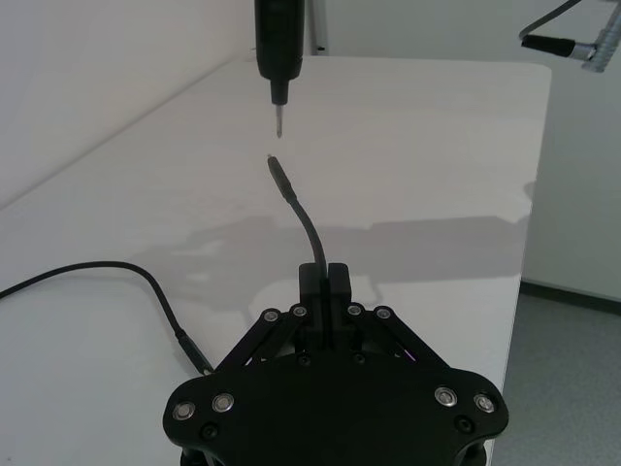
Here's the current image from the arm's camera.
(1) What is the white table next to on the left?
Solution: The white table is next to a pale wall on its left.
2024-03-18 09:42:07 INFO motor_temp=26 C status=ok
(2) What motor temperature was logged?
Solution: 26 C
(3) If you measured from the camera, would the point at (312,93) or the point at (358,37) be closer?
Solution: The point at (312,93) is closer to the camera.
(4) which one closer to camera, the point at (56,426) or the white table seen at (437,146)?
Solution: The point at (56,426), it seems.
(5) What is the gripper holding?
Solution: A thin black cable
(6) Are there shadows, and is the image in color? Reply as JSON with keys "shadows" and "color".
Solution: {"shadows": true, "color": true}
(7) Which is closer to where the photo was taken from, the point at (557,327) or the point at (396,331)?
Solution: Pretty sure it's the point at (396,331).
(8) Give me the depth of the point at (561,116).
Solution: That's 75.0 centimeters.
